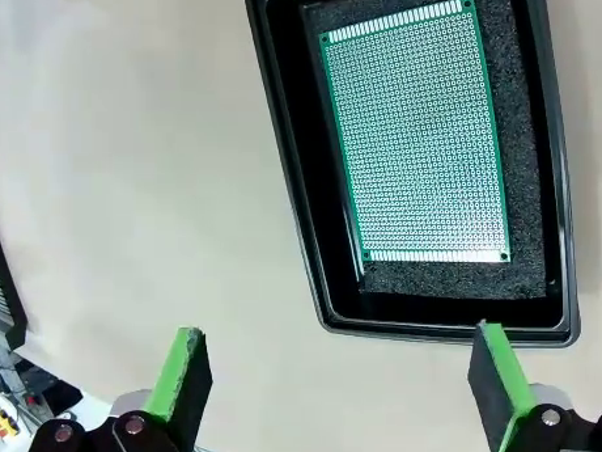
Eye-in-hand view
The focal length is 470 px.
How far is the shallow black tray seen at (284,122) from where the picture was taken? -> 231 millimetres.
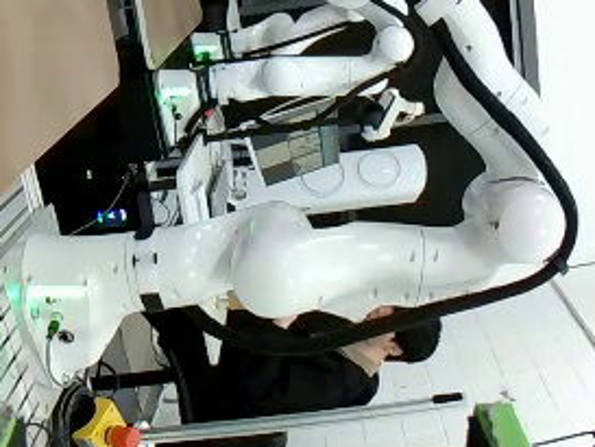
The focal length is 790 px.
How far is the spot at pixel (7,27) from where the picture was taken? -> 708 millimetres.
